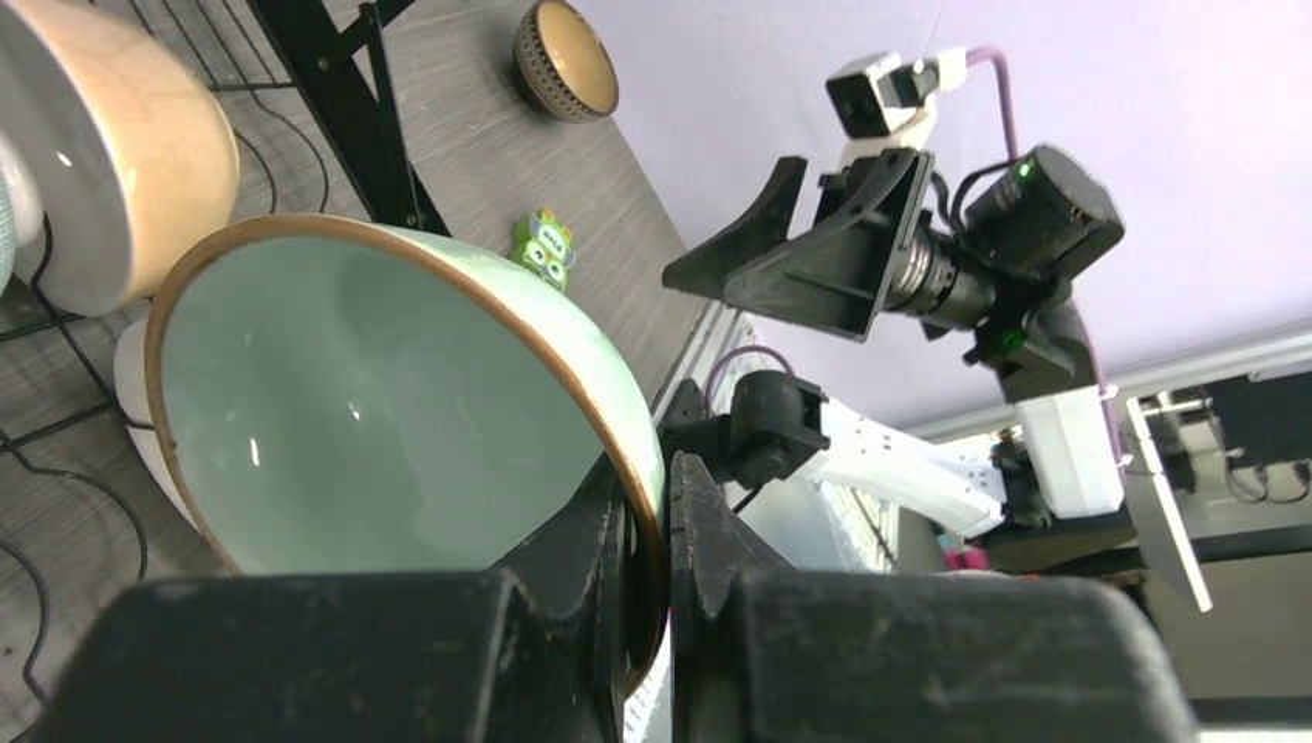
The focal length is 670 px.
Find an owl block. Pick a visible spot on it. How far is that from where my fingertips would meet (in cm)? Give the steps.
Where the fingertips would meet: pixel (644, 456), depth ~ 14.9 cm
Owl block: pixel (543, 239), depth ~ 54.6 cm
Forward = object depth - fingertip depth = 54.6 - 14.9 = 39.7 cm
Right of the fingertips ~ -8.9 cm
Down from the fingertips ~ -13.0 cm
Total distance = sqrt(forward**2 + right**2 + down**2) = sqrt(39.7**2 + (-8.9)**2 + (-13.0)**2) = 42.7 cm
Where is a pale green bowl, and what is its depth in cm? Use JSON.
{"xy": [393, 395], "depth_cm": 17.2}
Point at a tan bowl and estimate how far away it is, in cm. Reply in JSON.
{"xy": [562, 61], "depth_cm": 57.4}
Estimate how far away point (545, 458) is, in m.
0.168
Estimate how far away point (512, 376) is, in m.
0.163
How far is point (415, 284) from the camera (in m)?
0.149
